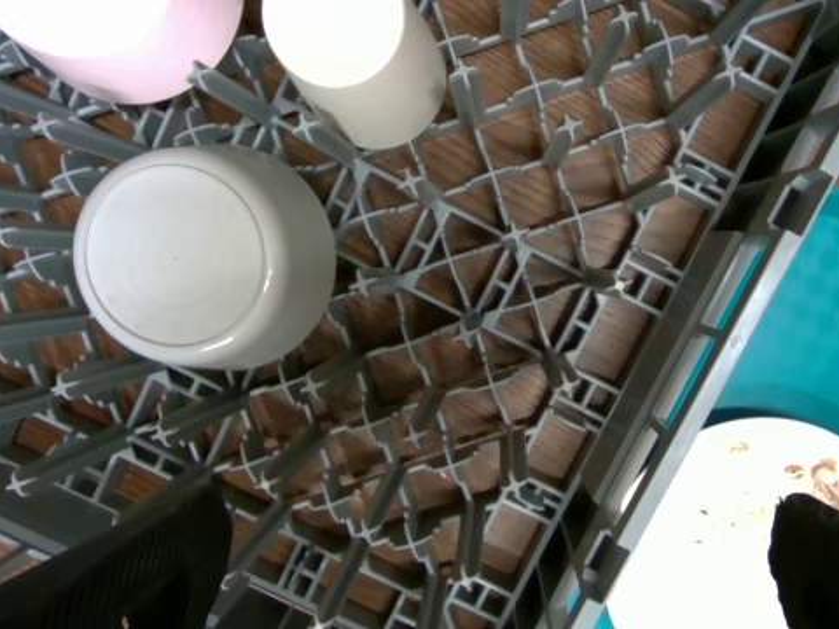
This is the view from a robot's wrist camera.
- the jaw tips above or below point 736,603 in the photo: above
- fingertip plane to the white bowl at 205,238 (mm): 168
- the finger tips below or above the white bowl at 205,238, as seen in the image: below
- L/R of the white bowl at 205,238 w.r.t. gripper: left
